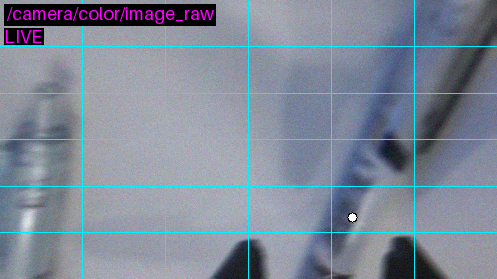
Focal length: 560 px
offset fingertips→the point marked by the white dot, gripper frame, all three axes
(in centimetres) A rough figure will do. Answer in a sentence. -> In the end effector's own frame, reaching the point marked by the white dot takes a move of 1cm right, 0cm up and 1cm forward.
